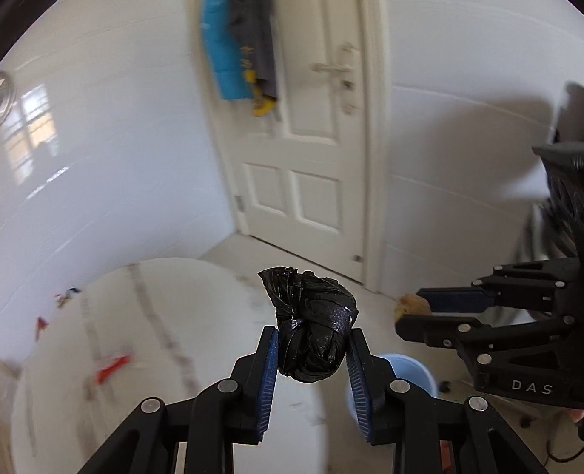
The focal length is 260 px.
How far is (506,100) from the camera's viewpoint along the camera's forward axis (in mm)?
433

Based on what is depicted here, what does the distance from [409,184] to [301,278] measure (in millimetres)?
758

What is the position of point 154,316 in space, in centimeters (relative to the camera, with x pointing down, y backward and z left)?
(9.7, -30.0, 17.8)

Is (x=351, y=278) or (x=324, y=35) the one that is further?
(x=351, y=278)

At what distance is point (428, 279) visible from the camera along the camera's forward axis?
899mm

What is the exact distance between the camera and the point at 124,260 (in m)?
1.140

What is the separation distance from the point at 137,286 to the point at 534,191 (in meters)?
0.902

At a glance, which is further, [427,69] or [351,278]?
[351,278]

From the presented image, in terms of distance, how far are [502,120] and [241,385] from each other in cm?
75.0

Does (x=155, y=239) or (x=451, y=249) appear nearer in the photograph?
(x=451, y=249)

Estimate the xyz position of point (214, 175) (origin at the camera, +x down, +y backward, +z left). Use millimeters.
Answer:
(-348, -1445, 435)

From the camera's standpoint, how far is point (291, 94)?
0.885 m

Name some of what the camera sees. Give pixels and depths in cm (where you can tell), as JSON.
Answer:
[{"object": "pale blue bin", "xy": [408, 376]}, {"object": "white oval bench", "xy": [174, 338], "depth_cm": 26.9}, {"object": "wadded black plastic bag", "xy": [312, 327], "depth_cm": 11.1}, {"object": "white door", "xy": [301, 142], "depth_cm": 98.2}]

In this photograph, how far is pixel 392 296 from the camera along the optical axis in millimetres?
1076

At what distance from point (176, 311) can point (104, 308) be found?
0.144m

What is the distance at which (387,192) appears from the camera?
2.776ft

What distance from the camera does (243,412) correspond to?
6.9 cm

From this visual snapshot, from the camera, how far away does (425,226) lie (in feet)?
2.645
